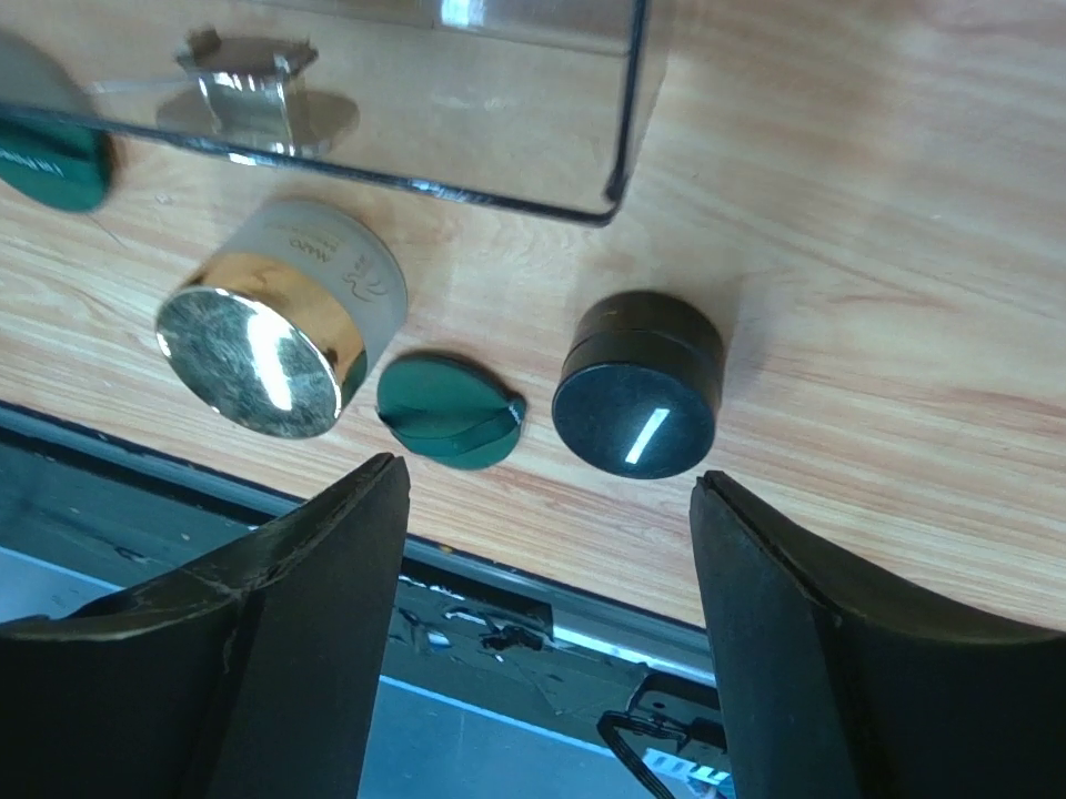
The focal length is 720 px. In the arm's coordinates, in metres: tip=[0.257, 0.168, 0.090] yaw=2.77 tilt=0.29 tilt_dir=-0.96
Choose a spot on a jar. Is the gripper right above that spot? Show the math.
Jar: pixel (639, 386)
Where the gripper would land: (602, 314)
Gap right in the picture ≈ 0.013 m
Gap up in the picture ≈ -0.009 m
Picture right, in the arm's axes = (cos(yaw), sin(yaw)) = (cos(2.77), sin(2.77)) = (-0.932, 0.363)
Picture up, in the arm's axes = (-sin(yaw), cos(yaw)) = (-0.363, -0.932)
Move = gap right · picture right + gap up · picture up = 0.013 · (-0.932, 0.363) + (-0.009) · (-0.363, -0.932) = (-0.009, 0.013) m
Target = tip + move = (0.257, 0.168) + (-0.009, 0.013) = (0.248, 0.181) m
Length of the move = √((-0.009)² + 0.013²) = 0.016 m
Lined up (within 0.02 m)? 0.016 < 0.02, so yes
